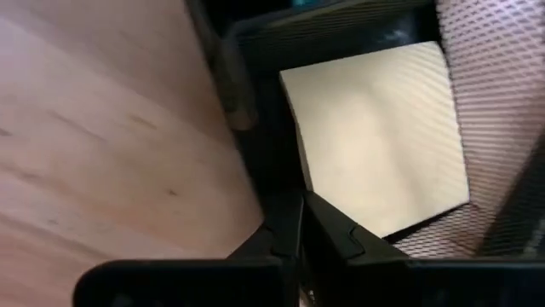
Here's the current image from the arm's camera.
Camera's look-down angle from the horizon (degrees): 73
